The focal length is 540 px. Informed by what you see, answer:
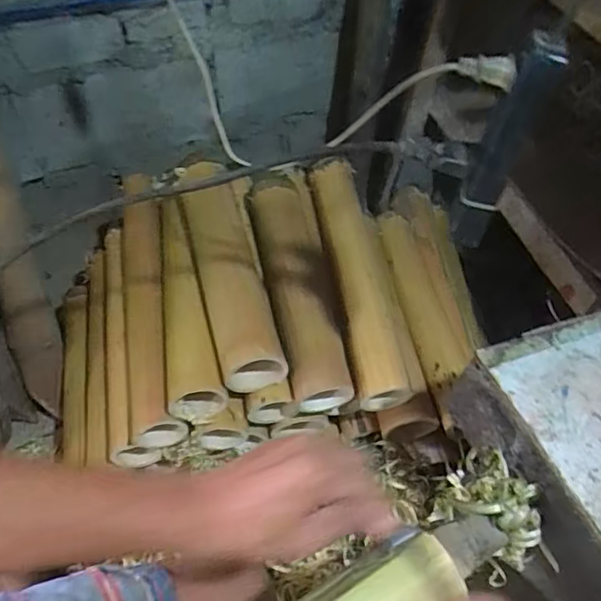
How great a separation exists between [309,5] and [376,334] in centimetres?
72.3

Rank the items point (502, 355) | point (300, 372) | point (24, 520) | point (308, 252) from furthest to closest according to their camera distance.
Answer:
point (308, 252) → point (300, 372) → point (502, 355) → point (24, 520)

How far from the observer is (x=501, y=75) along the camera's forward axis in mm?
341

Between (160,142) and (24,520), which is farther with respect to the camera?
(160,142)

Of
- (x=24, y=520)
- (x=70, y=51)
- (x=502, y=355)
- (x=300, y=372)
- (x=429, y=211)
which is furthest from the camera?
(x=429, y=211)

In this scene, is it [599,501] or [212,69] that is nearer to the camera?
[599,501]

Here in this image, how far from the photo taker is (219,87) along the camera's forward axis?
3.617 ft

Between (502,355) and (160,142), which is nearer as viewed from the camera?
(502,355)

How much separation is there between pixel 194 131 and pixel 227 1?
239mm

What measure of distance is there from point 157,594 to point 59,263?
72.0 cm

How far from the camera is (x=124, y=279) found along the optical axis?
0.77 meters

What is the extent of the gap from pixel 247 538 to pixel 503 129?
11.95 inches

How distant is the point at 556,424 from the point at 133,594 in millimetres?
370

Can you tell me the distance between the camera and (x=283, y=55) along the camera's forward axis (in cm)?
110.0

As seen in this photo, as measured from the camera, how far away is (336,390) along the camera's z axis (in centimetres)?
64.0

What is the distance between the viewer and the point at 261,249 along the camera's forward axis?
2.734ft

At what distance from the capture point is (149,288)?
2.404 ft

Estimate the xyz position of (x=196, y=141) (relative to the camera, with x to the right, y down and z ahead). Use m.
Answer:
(-0.210, -0.319, 1.080)

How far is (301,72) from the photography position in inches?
45.33

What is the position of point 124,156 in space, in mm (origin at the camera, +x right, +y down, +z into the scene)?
(-341, -279, 1039)

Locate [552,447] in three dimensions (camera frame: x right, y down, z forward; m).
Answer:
(0.191, 0.111, 0.406)

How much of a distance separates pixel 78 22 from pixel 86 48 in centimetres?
4.9

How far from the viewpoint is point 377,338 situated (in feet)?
2.18
